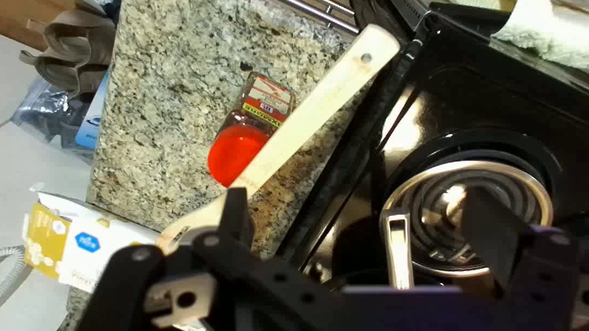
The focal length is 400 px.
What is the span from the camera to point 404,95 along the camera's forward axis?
382mm

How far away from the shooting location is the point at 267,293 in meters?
0.086

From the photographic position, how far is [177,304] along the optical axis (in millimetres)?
112

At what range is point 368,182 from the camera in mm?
439

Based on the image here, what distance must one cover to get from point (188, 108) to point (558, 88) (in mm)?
380

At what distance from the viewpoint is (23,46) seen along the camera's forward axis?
4.142ft

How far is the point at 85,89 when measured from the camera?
0.789 metres

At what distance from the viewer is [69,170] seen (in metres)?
0.937

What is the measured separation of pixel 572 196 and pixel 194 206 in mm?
447

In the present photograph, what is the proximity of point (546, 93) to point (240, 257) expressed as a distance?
0.374 metres

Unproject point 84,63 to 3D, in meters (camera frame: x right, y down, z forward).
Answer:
(-0.406, -0.197, 0.758)

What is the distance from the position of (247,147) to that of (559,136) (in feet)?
1.002

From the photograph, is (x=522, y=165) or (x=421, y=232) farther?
(x=421, y=232)

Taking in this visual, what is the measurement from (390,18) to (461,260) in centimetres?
31.6

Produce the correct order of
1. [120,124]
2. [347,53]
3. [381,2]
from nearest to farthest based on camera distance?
1. [347,53]
2. [120,124]
3. [381,2]

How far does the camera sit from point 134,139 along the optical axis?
496mm

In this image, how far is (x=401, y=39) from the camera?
1.398ft

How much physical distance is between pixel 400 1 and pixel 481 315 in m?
0.479

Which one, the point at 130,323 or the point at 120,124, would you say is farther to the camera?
the point at 120,124

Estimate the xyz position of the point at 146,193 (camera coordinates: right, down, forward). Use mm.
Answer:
(-202, 38, 538)

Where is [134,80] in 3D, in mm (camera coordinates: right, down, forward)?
(-184, -98, 455)

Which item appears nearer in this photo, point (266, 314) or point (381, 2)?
point (266, 314)

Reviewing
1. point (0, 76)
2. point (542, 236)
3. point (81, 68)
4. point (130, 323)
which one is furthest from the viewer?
point (0, 76)
